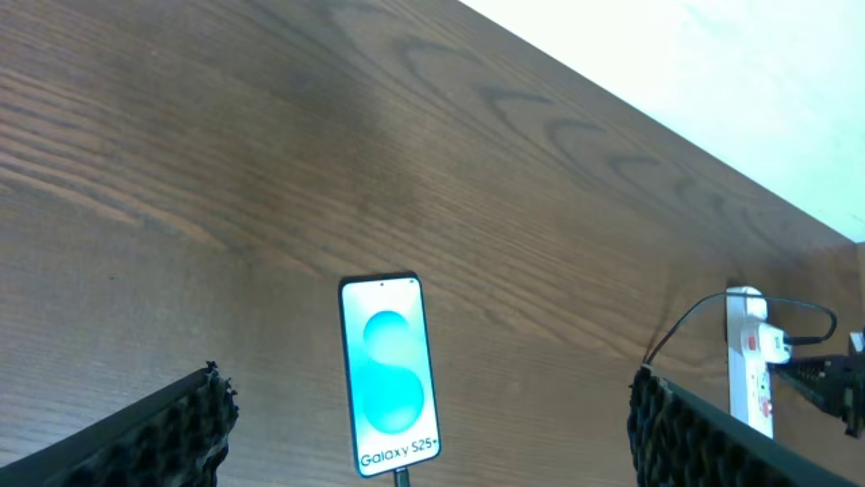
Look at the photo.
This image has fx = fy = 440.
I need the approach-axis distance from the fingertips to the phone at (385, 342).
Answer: 22.8 cm
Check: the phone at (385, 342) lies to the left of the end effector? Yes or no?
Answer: Yes
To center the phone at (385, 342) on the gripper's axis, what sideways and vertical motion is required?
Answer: 4.3 cm left, then 16.8 cm down
